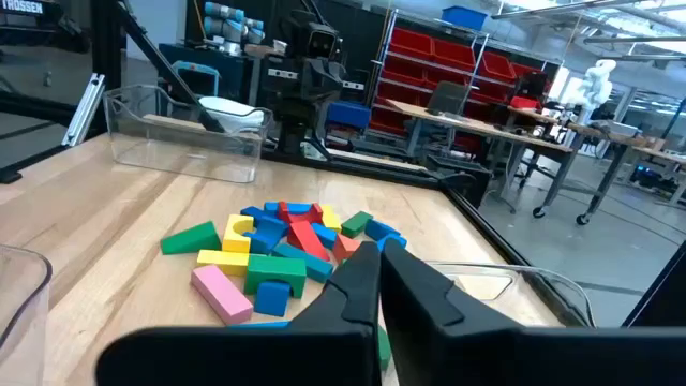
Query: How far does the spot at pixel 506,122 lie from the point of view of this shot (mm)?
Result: 3546 mm
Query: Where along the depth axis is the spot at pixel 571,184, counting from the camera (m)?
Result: 3.630 m
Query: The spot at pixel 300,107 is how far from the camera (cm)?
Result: 69.8 cm
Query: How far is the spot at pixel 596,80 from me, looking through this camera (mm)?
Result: 3204 mm
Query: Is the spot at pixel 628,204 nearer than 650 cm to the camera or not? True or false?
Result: true
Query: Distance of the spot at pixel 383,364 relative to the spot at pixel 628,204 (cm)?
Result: 596.6 cm
